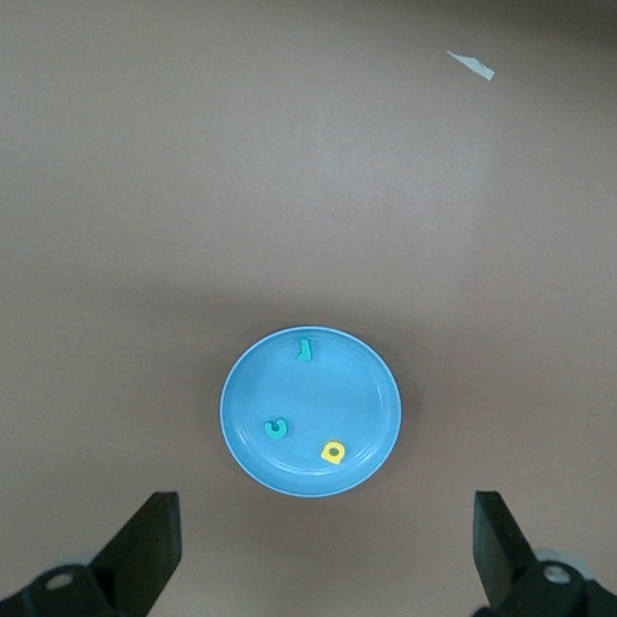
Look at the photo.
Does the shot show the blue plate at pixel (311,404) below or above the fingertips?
above
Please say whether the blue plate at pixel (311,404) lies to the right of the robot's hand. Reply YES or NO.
NO
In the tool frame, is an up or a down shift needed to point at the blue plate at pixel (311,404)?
down
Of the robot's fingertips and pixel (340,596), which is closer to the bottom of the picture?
pixel (340,596)
